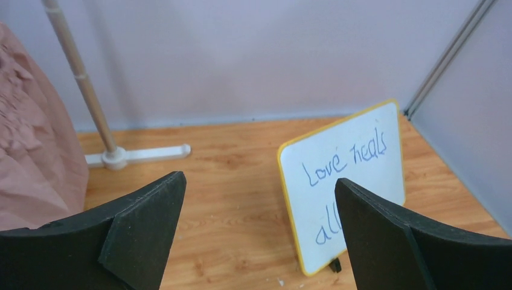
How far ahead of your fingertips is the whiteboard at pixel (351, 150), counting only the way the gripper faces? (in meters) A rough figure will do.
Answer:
0.26 m.
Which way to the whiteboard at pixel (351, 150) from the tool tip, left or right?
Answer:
Right.
